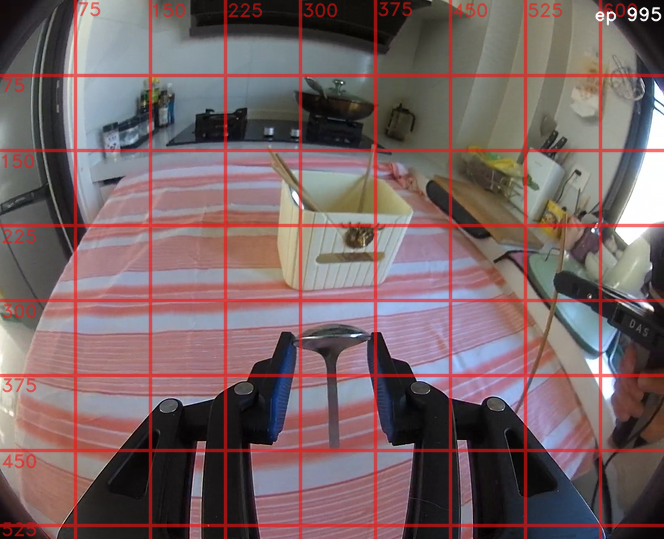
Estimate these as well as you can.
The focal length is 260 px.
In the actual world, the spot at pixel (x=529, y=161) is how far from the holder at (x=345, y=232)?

88.1 centimetres

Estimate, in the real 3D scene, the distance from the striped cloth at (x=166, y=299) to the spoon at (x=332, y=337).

27.3 centimetres or so.

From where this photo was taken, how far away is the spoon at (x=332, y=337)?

12.4 centimetres.

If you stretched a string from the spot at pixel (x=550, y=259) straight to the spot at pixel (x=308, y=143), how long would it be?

Roughly 76.2 centimetres in a straight line.

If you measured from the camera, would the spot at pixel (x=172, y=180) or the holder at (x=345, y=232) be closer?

Going with the holder at (x=345, y=232).

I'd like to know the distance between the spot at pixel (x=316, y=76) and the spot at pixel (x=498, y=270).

It's about 111.2 centimetres.

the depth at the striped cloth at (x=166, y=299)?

Estimated at 28.9 centimetres.

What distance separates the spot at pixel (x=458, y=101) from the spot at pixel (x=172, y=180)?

Around 102.4 centimetres, point to point.

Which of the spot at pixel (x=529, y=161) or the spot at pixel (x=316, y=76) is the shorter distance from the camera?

The spot at pixel (x=529, y=161) is the nearer one.

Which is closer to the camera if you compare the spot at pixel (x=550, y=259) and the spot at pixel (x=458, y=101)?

The spot at pixel (x=550, y=259) is in front.

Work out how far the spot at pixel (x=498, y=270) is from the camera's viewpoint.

I'd say 46.7 centimetres.

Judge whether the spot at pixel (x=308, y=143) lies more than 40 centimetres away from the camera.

Yep.

